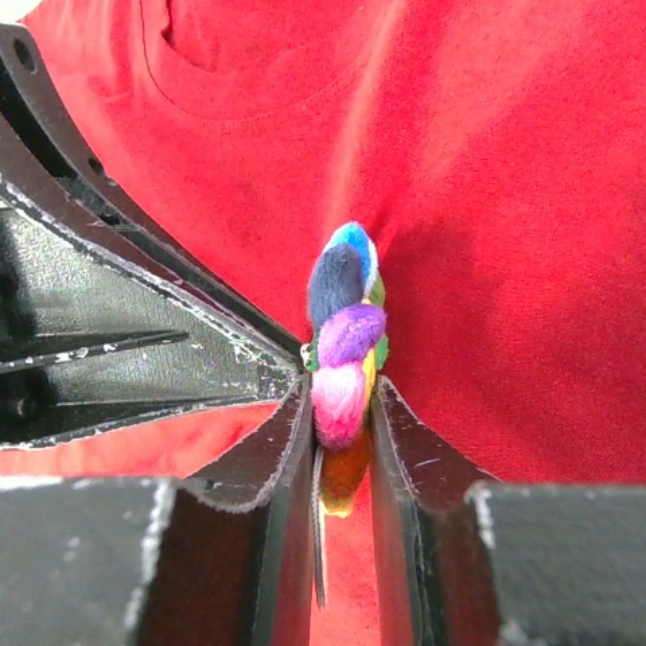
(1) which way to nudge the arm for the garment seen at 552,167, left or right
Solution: Right
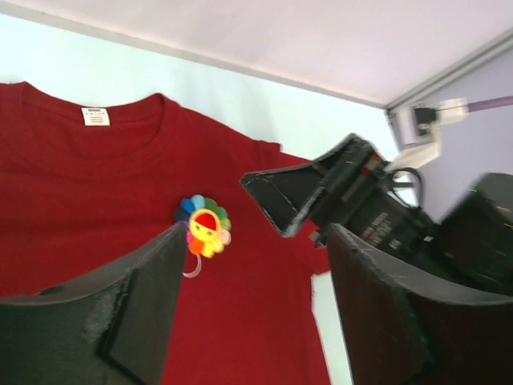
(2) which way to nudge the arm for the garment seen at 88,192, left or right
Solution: Left
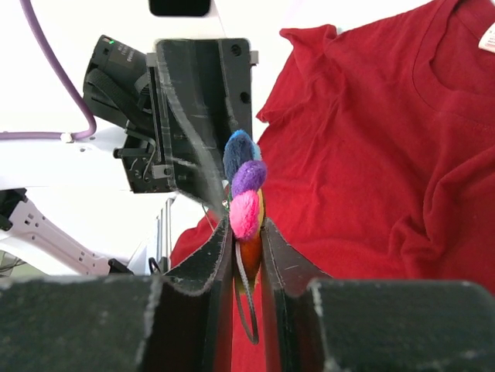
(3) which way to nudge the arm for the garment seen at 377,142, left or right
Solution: Right
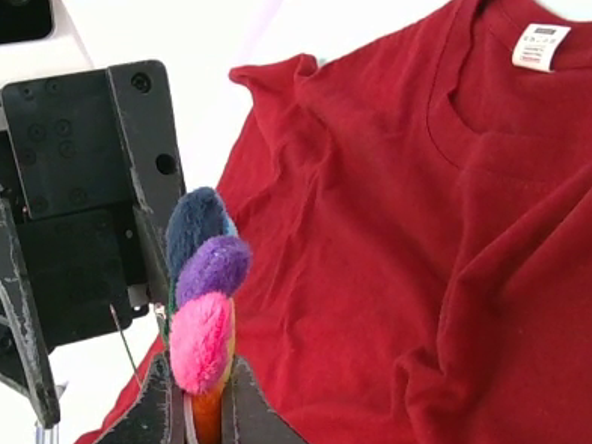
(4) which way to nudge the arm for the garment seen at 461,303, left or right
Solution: Right
